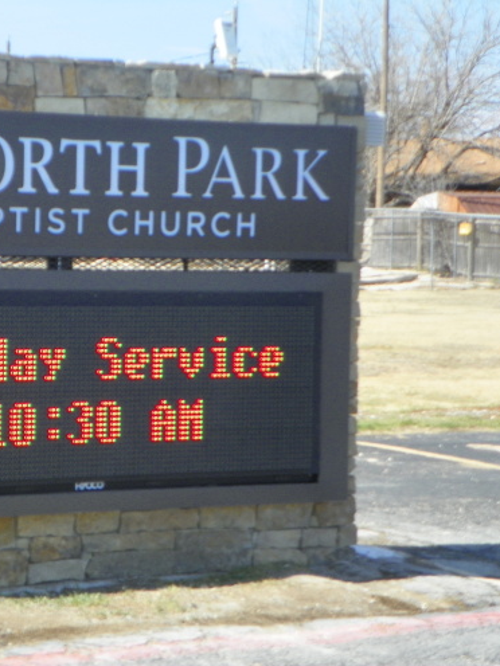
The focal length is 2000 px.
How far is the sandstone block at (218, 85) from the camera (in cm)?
793.4
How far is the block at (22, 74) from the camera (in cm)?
730.4
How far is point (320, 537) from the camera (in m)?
7.95
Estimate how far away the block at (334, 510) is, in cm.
838.2
